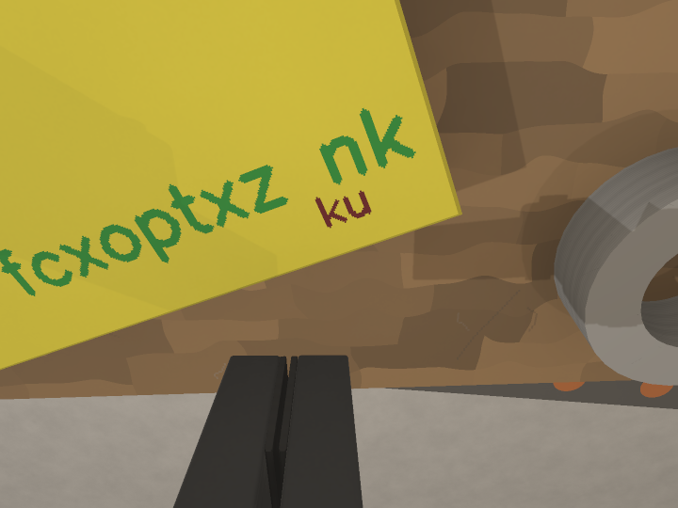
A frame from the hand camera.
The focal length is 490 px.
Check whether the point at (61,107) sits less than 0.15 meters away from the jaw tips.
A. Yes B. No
A
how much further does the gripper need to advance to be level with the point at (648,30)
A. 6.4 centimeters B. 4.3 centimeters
B
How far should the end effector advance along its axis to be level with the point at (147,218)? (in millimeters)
21 millimeters
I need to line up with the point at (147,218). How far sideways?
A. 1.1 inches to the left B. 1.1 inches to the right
A
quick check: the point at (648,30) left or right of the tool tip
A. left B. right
B
